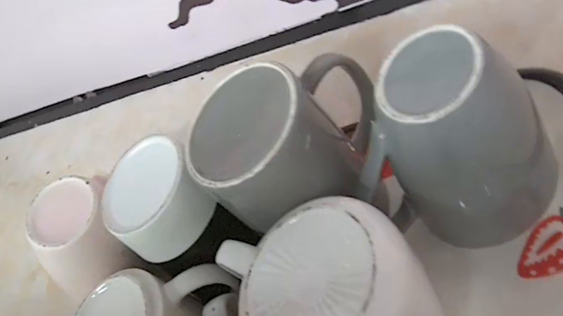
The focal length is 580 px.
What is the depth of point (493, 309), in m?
0.31
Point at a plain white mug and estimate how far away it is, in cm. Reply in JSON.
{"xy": [141, 308], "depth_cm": 34.4}
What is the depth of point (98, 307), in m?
0.36
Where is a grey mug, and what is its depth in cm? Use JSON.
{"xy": [461, 140], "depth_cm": 26.5}
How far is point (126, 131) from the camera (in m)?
0.59
